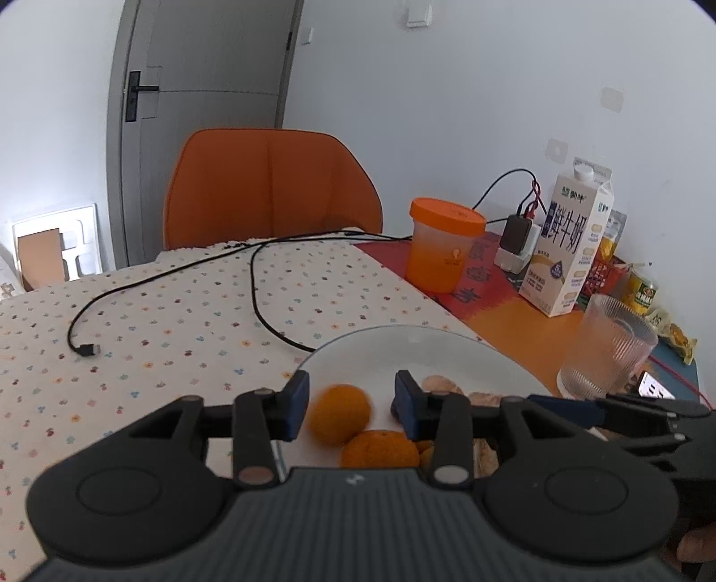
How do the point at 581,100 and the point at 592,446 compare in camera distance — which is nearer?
the point at 592,446

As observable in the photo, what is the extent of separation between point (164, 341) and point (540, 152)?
842mm

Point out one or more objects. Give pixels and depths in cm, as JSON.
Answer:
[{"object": "dotted tablecloth", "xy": [179, 314], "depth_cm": 30.2}, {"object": "blurred orange", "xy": [341, 414], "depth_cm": 18.0}]

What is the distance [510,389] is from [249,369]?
8.42 inches

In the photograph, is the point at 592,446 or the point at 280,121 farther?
the point at 280,121

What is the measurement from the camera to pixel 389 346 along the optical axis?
0.27 meters

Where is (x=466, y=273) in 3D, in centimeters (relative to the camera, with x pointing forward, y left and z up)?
(51.6, -18.0, 4.1)

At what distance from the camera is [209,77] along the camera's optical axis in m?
1.18

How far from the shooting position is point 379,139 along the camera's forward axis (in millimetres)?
1073

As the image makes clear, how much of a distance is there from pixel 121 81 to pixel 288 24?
34.13 inches

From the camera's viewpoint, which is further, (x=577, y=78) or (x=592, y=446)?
(x=577, y=78)

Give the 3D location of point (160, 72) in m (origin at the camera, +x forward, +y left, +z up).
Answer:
(1.021, 0.853, 0.993)

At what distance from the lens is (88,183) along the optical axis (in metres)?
1.07

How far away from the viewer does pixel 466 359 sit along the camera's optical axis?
0.27m

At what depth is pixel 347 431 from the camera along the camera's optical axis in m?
0.18

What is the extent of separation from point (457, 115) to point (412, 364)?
2.737ft

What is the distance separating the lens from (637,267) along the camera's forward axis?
1.608 feet

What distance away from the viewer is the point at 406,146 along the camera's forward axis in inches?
39.04
